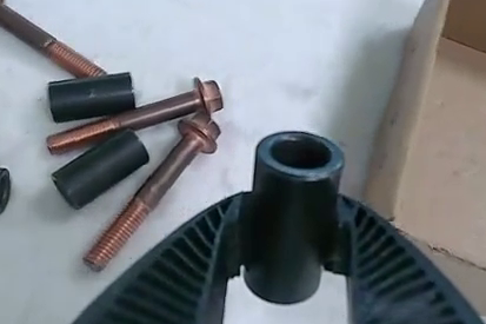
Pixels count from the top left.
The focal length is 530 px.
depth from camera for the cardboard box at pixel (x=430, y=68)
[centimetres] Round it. Approx. 21 cm
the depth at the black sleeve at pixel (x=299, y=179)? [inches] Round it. Approx. 4 in
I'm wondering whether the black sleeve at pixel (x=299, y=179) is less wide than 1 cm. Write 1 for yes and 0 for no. 0
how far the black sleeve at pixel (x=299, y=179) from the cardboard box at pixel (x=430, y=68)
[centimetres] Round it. Approx. 12 cm
